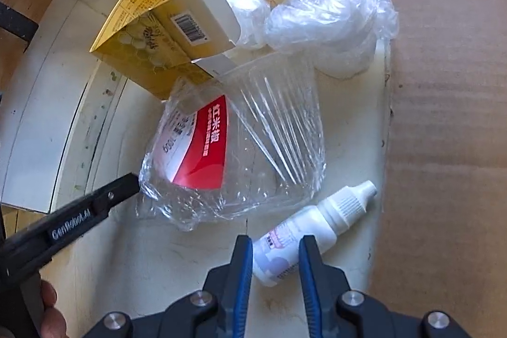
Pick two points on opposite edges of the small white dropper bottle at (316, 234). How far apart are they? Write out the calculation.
Real span ≈ 2.3 cm
Edge pixels: (301, 210), (327, 250)
Span in the image = sqrt((327 - 301)^2 + (250 - 210)^2) = 48 px
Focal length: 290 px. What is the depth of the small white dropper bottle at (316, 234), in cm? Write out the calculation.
Distance = focal length * real span / span in the image = 290 * 2.3 / 48 = 13.9 cm
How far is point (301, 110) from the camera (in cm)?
17.2
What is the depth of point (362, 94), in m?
0.160
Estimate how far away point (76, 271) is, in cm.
27.6
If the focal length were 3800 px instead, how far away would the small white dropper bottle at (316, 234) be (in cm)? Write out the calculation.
Distance = focal length * real span / span in the image = 3800 * 2.3 / 48 = 182.1 cm
